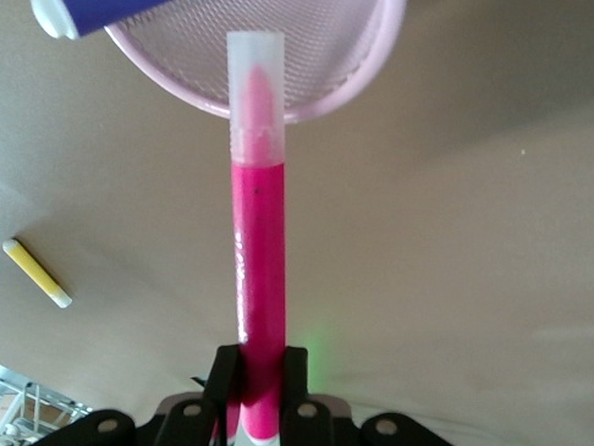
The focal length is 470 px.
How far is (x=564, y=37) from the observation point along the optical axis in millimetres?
201

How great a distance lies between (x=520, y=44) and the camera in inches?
8.21

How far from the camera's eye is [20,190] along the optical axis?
1.406 ft

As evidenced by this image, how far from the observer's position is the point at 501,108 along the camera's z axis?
23.6cm

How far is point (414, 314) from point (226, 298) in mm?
191

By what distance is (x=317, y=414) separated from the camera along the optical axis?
118mm

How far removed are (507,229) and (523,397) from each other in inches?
10.99

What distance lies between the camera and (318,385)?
0.621m

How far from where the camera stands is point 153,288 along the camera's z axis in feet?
1.705

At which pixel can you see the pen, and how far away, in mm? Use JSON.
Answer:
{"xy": [257, 241], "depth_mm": 133}

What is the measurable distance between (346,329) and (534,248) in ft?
0.699

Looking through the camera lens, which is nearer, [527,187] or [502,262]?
[527,187]

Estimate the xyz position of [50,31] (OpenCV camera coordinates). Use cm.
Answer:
(-6.4, -5.0, 12.0)

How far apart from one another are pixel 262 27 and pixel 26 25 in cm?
18.7

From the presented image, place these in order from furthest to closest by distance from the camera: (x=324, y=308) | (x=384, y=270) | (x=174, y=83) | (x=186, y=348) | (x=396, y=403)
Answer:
(x=186, y=348) > (x=396, y=403) > (x=324, y=308) > (x=384, y=270) > (x=174, y=83)

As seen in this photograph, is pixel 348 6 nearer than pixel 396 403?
Yes

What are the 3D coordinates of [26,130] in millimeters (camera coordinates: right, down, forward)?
(-206, -71, 355)

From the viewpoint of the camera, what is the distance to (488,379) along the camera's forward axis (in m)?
0.479
